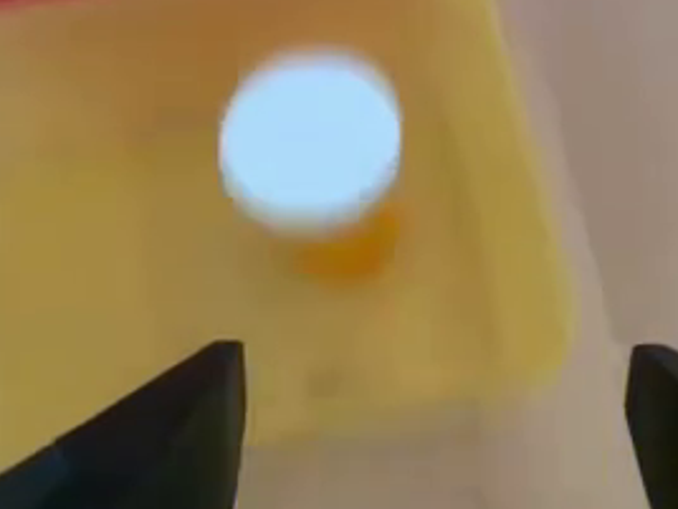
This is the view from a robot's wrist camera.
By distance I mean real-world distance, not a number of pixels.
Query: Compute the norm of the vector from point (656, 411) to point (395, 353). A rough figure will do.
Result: about 15 cm
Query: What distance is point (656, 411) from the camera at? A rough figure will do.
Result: about 10 cm
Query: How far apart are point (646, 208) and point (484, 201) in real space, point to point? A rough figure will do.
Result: about 5 cm
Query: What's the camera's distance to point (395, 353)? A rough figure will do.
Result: about 25 cm
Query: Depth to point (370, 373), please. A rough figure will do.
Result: about 25 cm
